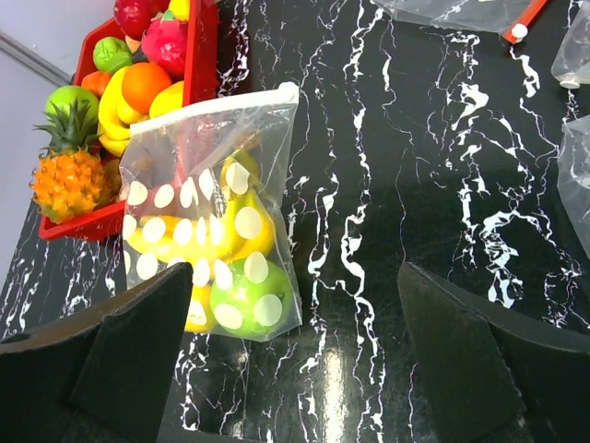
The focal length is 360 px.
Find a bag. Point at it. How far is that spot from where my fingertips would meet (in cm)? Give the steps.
Where the fingertips would meet: pixel (294, 272), depth ≈ 14.9 cm
Bag: pixel (204, 166), depth ≈ 36.2 cm
Forward = object depth − fingertip depth = 36.2 − 14.9 = 21.3 cm
Right of the fingertips ≈ -9.3 cm
Down from the fingertips ≈ -7.8 cm
Total distance = √(forward² + right² + down²) = √(21.3² + (-9.3)² + (-7.8)²) = 24.5 cm
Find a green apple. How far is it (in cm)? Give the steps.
Pixel: (253, 291)
Edge pixels: (251, 254), (251, 338)
Apparent span = 338 − 254 = 84 px
Actual span ≈ 8.0 cm
Depth = focal length × actual span ÷ apparent span = 360 × 8.0 ÷ 84 = 34.3 cm
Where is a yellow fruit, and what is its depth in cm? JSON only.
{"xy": [167, 101], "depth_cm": 51.1}
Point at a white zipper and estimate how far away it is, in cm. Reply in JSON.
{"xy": [286, 94], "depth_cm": 32.5}
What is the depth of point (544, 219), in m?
0.311
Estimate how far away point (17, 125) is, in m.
0.779
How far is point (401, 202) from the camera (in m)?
0.377
